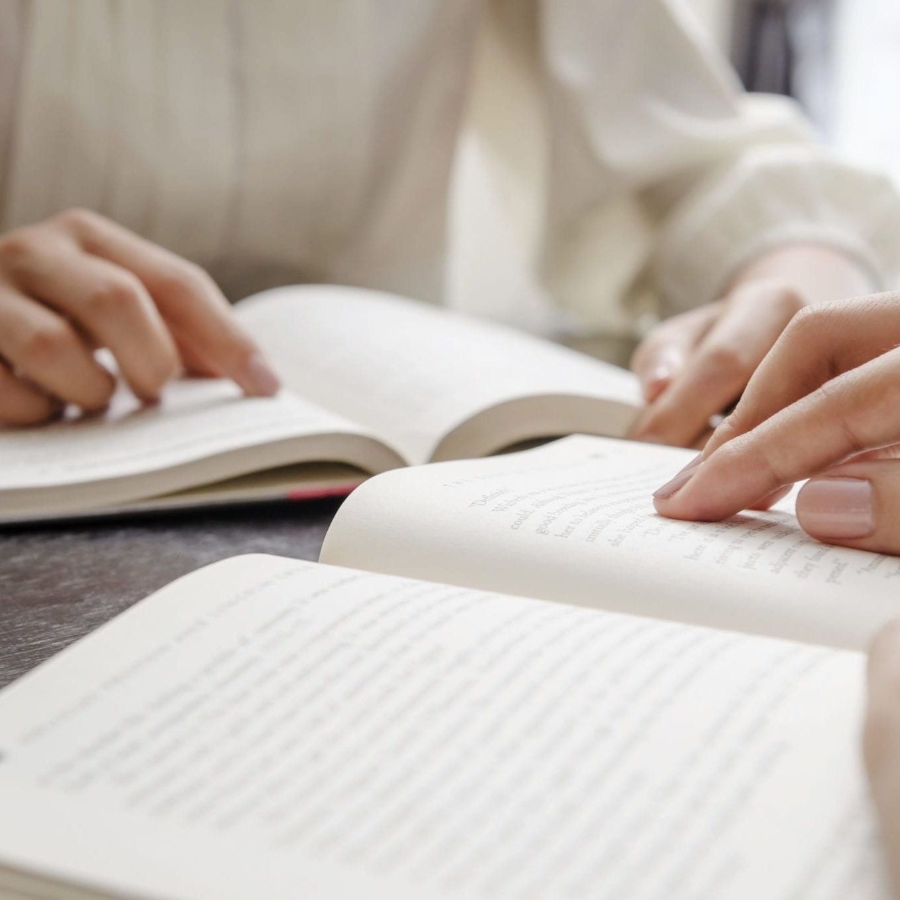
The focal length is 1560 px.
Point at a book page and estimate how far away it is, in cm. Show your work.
Position in the image: (432, 372)
Edge pixels: (237, 315), (632, 417)
Apparent size = √((632 - 237)² + (417 - 315)²) = 408 px
Real size ≈ 14.0 cm
Distance = focal length · real size / apparent size = 1560 · 14.0 / 408 = 53.5 cm
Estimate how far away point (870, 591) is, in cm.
35.0
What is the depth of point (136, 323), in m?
0.50
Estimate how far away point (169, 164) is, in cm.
68.6
